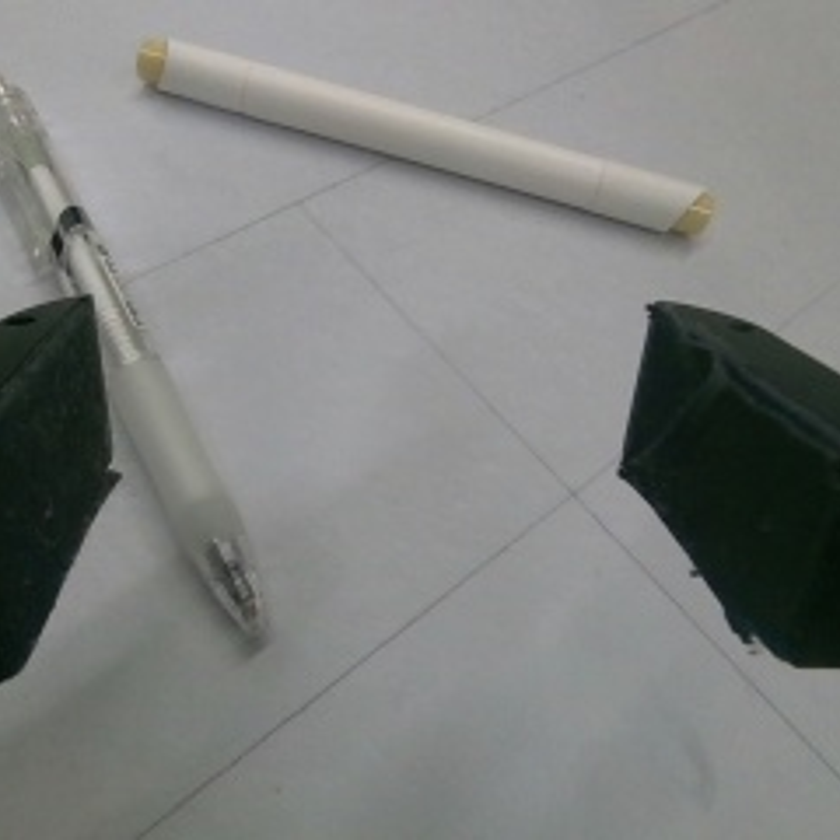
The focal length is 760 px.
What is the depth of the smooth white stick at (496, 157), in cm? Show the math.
Physical span: about 14.6 cm
Edge pixels: (137, 57), (710, 218)
Span in pixels = sqrt((710 - 137)^2 + (218 - 57)^2) = 595 px
Distance from the camera = focal length * physical span / span in pixels = 760 * 14.6 / 595 = 18.6 cm
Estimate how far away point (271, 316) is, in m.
0.163
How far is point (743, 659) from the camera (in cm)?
13.6
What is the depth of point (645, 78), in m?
0.216
